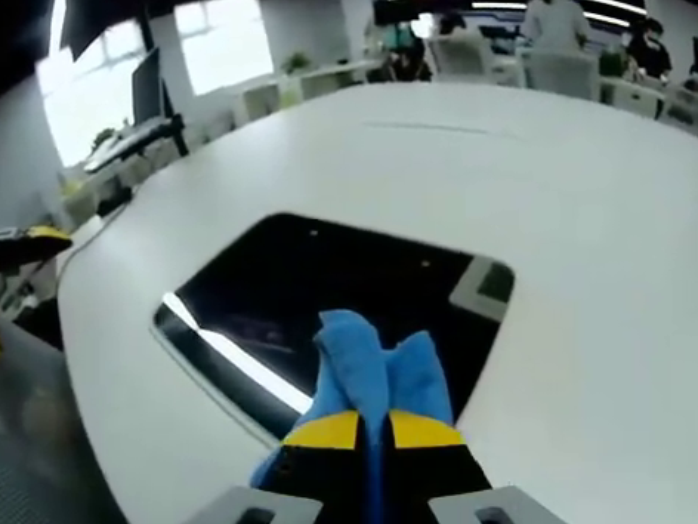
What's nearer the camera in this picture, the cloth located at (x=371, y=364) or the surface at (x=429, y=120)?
the cloth located at (x=371, y=364)
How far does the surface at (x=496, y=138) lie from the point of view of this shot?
39.8 centimeters
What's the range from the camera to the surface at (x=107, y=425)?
14.1 centimeters
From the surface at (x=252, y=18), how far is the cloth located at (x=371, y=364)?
602.2 centimeters
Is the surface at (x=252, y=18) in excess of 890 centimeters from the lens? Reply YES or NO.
NO
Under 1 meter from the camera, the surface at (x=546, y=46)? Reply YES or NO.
NO
